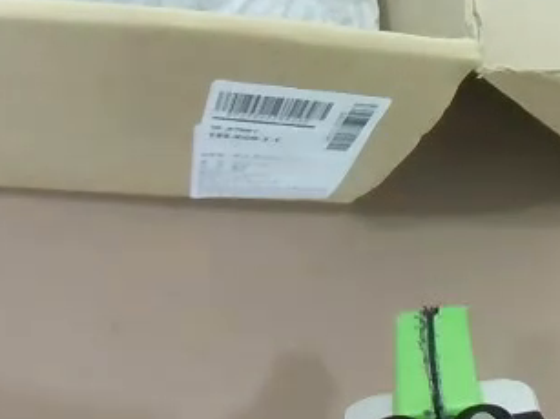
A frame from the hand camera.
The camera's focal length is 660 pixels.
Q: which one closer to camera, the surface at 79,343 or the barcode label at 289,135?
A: The barcode label at 289,135
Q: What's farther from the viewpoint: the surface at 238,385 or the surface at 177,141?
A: The surface at 238,385
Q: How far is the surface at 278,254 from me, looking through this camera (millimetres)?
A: 258 mm
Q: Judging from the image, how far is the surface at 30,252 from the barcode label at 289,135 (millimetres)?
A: 114 mm
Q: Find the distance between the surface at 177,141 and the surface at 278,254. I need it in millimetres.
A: 79 mm
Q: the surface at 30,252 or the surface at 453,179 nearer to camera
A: The surface at 30,252
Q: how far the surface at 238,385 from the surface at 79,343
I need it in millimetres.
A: 60 mm
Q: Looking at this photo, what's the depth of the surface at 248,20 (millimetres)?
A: 144 mm
